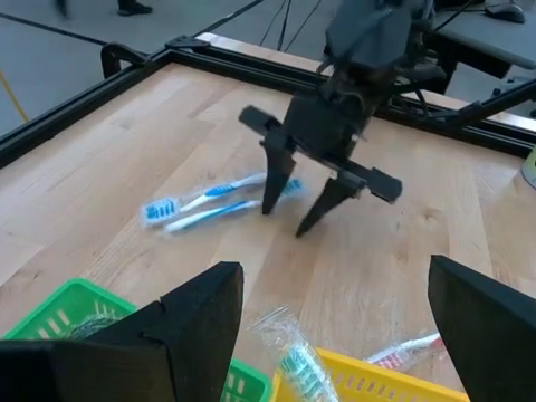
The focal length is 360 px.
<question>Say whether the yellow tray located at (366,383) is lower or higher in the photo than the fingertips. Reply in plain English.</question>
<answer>The yellow tray located at (366,383) is lower in the photo.</answer>
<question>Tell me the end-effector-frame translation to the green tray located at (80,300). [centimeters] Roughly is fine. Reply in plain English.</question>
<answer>Looks like 15 cm to the left, 8 cm down and 10 cm forward.</answer>
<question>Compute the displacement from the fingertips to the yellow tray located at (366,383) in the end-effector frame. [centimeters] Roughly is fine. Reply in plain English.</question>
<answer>That's 3 cm to the right, 13 cm down and 8 cm forward.</answer>
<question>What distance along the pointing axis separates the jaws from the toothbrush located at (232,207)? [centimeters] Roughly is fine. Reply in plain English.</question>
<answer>Approximately 27 cm.</answer>
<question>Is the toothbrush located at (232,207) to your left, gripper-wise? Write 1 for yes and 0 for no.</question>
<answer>1</answer>
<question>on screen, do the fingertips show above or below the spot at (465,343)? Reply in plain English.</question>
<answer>The fingertips appear above the spot at (465,343) in the 2D image.</answer>
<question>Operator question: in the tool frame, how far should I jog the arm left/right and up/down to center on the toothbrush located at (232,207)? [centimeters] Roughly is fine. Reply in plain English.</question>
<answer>The in-plane displacement from the gripper axis to the toothbrush located at (232,207) amounts to 8 cm to the left and 8 cm down.</answer>
